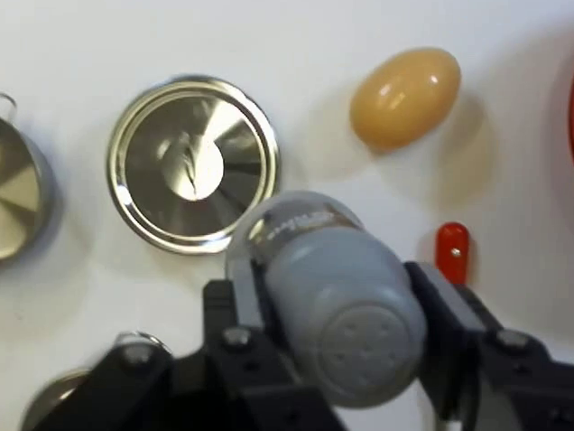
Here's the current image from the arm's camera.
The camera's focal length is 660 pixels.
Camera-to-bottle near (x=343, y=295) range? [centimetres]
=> The camera is 13.8 cm from the bottle near (x=343, y=295).
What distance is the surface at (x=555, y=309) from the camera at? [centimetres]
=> Roughly 39.3 cm from the viewpoint.
